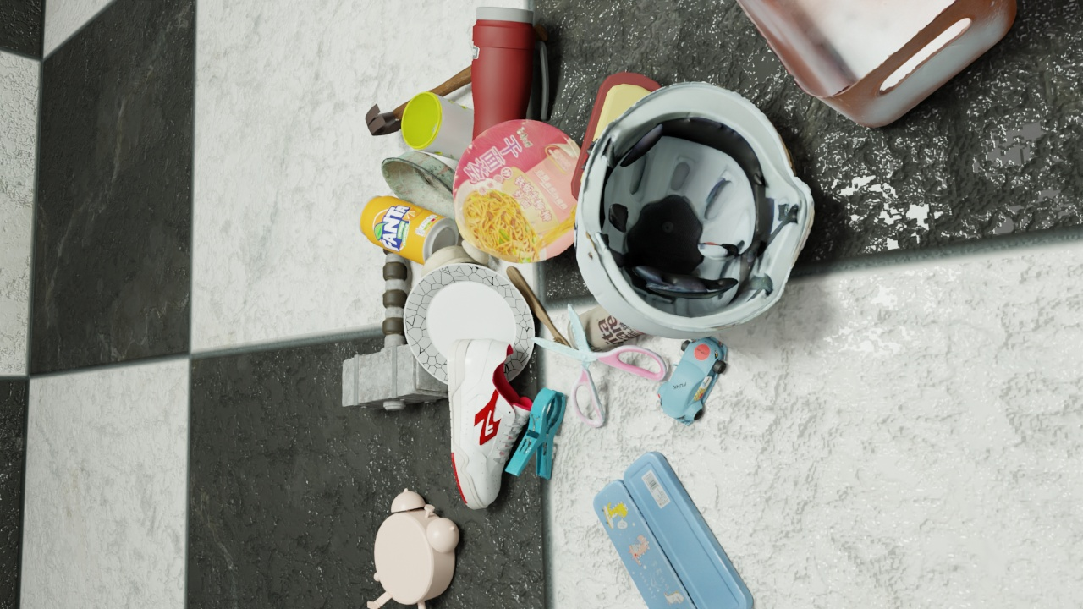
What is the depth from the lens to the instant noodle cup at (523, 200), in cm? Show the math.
Edges: (516, 119), (516, 262)
Real span across the line of sight ≈ 18.5 cm
Span in pixels = 262 - 119 = 143 px
Focal length ≈ 780 px
Depth = focal length * real span / span in pixels = 780 * 18.5 / 143 = 100.9 cm
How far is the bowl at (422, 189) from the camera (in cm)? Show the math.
Edges: (381, 163), (452, 192)
Real span across the line of sight ≈ 11.2 cm
Span in pixels = sqrt((452 - 381)^2 + (192 - 163)^2) = 77 px
Depth = focal length * real span / span in pixels = 780 * 11.2 / 77 = 113.5 cm
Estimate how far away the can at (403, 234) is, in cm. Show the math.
Edges: (363, 209), (455, 245)
Real span across the line of sight ≈ 14.8 cm
Span in pixels = sqrt((455 - 363)^2 + (245 - 209)^2) = 99 px
Depth = focal length * real span / span in pixels = 780 * 14.8 / 99 = 116.6 cm
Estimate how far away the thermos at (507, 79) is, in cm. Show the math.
Edges: (482, 6), (475, 137)
Real span across the line of sight ≈ 17.9 cm
Span in pixels = sqrt((482 - 475)^2 + (137 - 6)^2) = 131 px
Depth = focal length * real span / span in pixels = 780 * 17.9 / 131 = 106.6 cm
